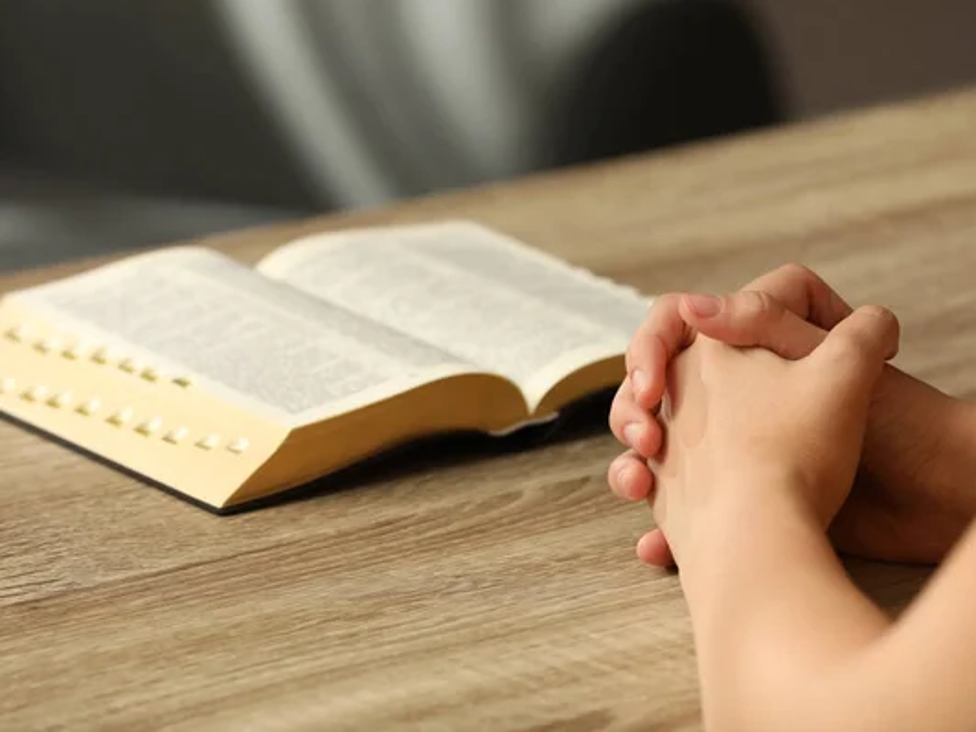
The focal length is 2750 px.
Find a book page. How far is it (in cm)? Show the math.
Position in the image: (469, 297)
Edge pixels: (274, 252), (631, 333)
Span in pixels = sqrt((631 - 274)^2 + (333 - 252)^2) = 366 px
True span: about 16.5 cm
Distance = focal length * true span / span in pixels = 2750 * 16.5 / 366 = 124.0 cm
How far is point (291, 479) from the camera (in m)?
1.095
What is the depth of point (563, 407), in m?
1.143
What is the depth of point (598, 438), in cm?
115.5
